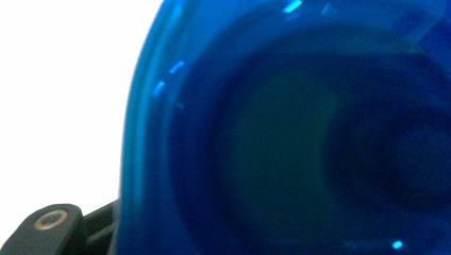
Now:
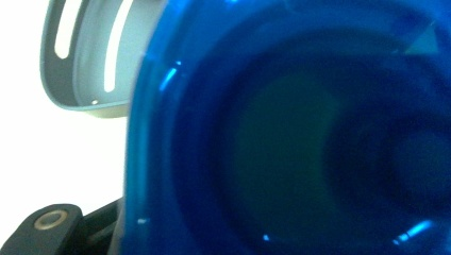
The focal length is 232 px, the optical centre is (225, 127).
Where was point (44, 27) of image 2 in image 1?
out of view
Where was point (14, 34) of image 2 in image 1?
out of view
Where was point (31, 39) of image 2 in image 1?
out of view
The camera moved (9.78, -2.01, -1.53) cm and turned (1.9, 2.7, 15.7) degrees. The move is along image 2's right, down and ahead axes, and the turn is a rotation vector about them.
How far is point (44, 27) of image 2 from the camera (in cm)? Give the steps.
Same point in image 1: out of view, so can't triangulate
Estimated depth ≈ 16.5 cm
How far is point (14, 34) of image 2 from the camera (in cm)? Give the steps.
Same point in image 1: out of view, so can't triangulate
Estimated depth ≈ 20.8 cm
